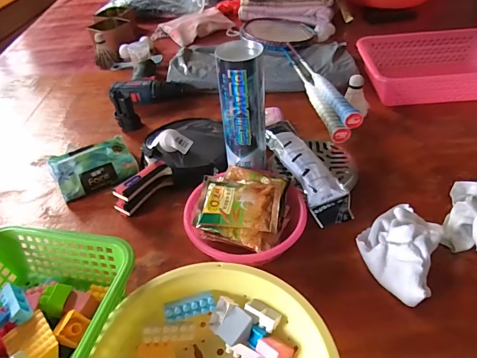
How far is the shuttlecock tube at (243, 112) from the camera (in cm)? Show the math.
Edge pixels: (238, 40), (243, 167)
Actual size: about 19.3 cm
Size in the image = sqrt((243 - 238)^2 + (167 - 40)^2) = 127 px
Focal length: about 370 px
Depth = focal length * actual size / size in the image = 370 * 19.3 / 127 = 56.2 cm
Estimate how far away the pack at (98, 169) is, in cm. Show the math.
Edge pixels: (55, 181), (131, 153)
Actual size: about 14.3 cm
Size in the image = sqrt((131 - 55)^2 + (181 - 153)^2) = 81 px
Depth = focal length * actual size / size in the image = 370 * 14.3 / 81 = 65.3 cm
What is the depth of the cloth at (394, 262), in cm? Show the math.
Edge pixels: (368, 227), (430, 296)
Actual size: about 12.4 cm
Size in the image = sqrt((430 - 368)^2 + (296 - 227)^2) = 93 px
Depth = focal length * actual size / size in the image = 370 * 12.4 / 93 = 49.3 cm
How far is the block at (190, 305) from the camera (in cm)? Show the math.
Edge pixels: (164, 314), (215, 300)
Actual size: about 6.2 cm
Size in the image = sqrt((215 - 164)^2 + (314 - 300)^2) = 53 px
Depth = focal length * actual size / size in the image = 370 * 6.2 / 53 = 43.3 cm
